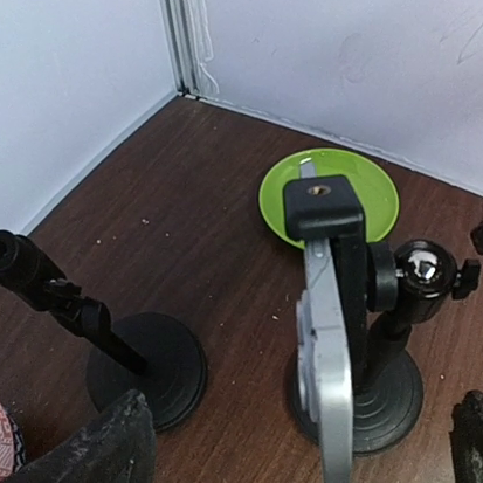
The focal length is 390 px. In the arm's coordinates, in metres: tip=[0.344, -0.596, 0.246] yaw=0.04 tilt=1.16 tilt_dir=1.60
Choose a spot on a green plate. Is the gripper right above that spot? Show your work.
Green plate: pixel (373, 185)
Going straight down, the gripper lands at: (303, 417)
Gap right in the picture ≈ 0.084 m
Gap up in the picture ≈ 0.301 m
Picture right, in the arm's axes = (cos(yaw), sin(yaw)) = (cos(0.04), sin(0.04)) = (0.999, 0.040)
Picture up, in the arm's axes = (-sin(yaw), cos(yaw)) = (-0.040, 0.999)
Move = gap right * picture right + gap up * picture up = 0.084 * (0.999, 0.040) + 0.301 * (-0.040, 0.999) = (0.072, 0.304) m
Goal = tip + move = (0.344, -0.596) + (0.072, 0.304) = (0.416, -0.292) m
Length of the move = sqrt(0.072^2 + 0.304^2) = 0.312 m
Lined up (within 0.02 m)? 0.312 >= 0.02, so no
